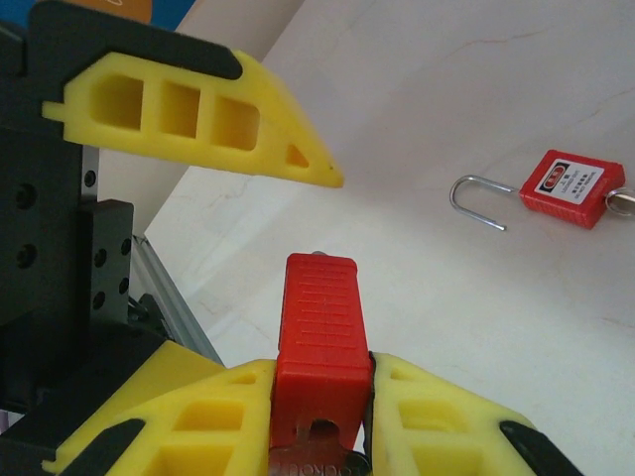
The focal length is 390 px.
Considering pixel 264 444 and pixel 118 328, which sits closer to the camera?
pixel 264 444

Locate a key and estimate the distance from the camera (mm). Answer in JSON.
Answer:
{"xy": [317, 457], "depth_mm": 84}

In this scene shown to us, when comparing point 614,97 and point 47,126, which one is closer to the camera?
point 47,126

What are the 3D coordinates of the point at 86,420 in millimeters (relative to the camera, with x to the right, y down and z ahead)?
(-64, 51, 108)

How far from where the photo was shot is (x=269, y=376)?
8.0cm

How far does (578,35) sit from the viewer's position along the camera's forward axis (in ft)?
1.016

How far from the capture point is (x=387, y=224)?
1.144ft

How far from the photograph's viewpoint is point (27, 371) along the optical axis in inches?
4.68

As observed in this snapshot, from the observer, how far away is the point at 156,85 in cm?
8.0

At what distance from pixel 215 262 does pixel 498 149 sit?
1.137 feet

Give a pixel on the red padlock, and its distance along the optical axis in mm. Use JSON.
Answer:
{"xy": [317, 317], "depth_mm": 92}

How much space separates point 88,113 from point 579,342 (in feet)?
0.851

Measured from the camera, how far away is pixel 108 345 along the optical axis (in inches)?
5.64

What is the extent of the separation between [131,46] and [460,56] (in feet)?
1.256

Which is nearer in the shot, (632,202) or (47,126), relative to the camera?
(47,126)

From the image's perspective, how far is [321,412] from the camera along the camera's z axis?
0.079 metres

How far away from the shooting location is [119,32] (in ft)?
0.247

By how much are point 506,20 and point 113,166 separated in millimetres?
615

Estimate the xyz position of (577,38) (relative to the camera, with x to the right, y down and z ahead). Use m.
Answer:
(0.210, -0.160, 0.309)
